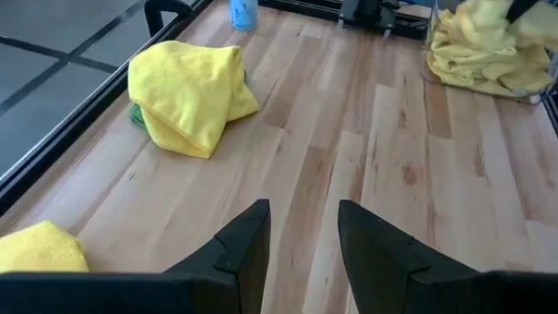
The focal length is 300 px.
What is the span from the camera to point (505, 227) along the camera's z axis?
38.9 centimetres

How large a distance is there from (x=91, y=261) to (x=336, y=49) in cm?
56.2

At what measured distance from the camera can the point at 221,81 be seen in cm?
43.4

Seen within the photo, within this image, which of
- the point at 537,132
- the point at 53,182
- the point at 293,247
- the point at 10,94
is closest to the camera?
the point at 293,247

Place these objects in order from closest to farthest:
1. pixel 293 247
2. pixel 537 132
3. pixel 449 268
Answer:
pixel 449 268 < pixel 293 247 < pixel 537 132

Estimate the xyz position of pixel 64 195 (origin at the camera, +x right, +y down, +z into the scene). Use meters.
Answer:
(-0.269, 0.048, 0.371)

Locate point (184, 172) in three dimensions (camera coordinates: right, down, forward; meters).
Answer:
(-0.128, 0.021, 0.407)

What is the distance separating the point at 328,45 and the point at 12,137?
1719mm

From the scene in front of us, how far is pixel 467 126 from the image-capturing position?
510mm

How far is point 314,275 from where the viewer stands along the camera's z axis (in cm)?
33.3

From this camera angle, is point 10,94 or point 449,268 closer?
point 449,268

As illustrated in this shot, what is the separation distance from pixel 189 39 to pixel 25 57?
200.5 cm

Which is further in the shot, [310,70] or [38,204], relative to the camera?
[310,70]

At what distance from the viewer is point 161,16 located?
2.153ft

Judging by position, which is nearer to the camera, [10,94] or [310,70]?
[310,70]

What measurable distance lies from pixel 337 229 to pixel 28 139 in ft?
5.85

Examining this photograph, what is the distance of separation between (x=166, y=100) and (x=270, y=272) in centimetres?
26.6

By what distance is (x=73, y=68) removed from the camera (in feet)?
6.21

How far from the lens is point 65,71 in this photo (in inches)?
73.56

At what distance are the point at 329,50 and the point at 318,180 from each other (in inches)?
13.13

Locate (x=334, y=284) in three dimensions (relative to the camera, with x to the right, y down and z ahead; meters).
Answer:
(0.061, 0.142, 0.328)

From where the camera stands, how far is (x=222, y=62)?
1.461 ft

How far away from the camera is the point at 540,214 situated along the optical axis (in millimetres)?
405
